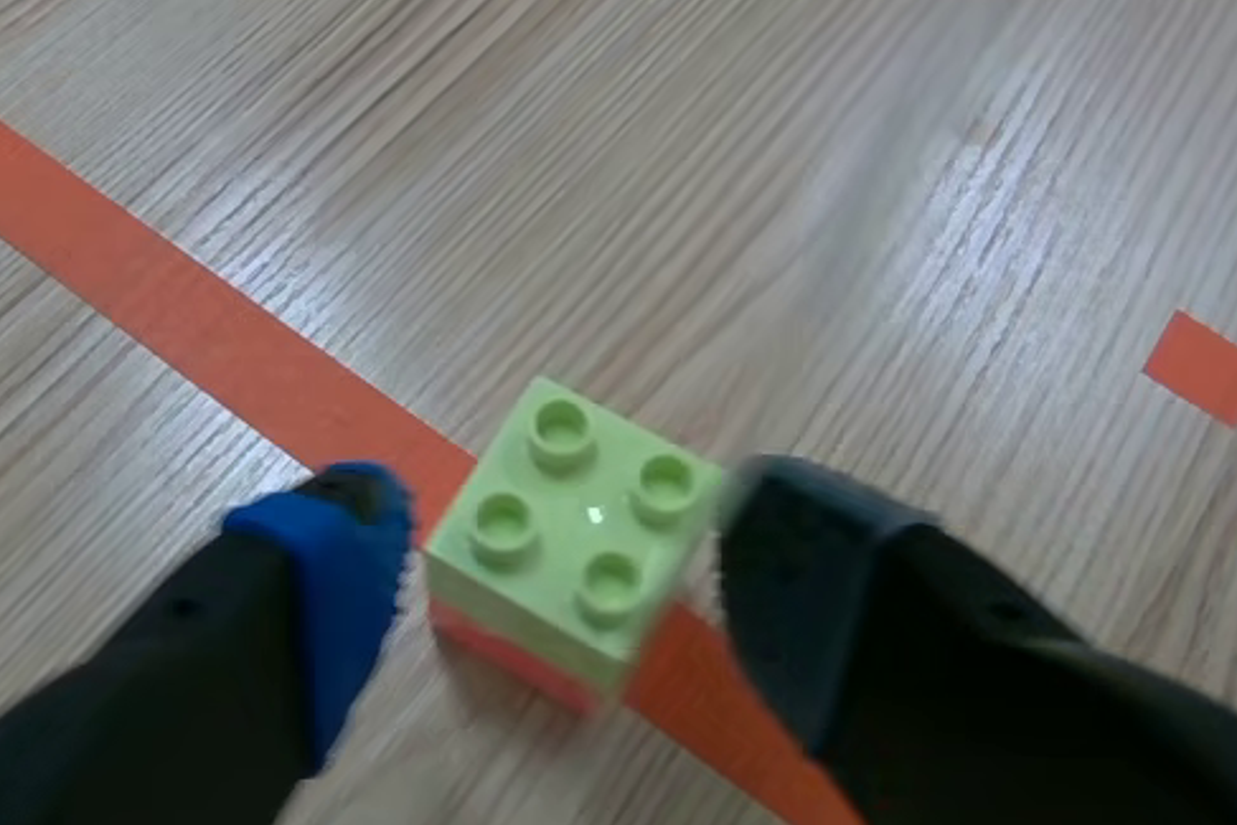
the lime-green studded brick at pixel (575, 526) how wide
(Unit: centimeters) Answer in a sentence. The width across the lime-green studded brick at pixel (575, 526) works out to 3 cm.
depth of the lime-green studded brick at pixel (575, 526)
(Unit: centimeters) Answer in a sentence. From the viewpoint of this photo, the lime-green studded brick at pixel (575, 526) is 14 cm away.
